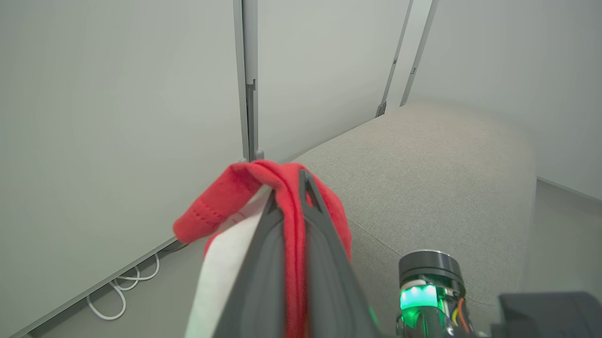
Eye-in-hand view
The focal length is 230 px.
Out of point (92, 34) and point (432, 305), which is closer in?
point (432, 305)

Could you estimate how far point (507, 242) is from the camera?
approx. 0.418 m

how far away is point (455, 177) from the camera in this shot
approx. 0.559 m

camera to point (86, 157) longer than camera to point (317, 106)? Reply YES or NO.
NO

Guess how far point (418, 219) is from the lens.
approx. 0.447 m

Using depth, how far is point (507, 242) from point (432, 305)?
approx. 0.423 m

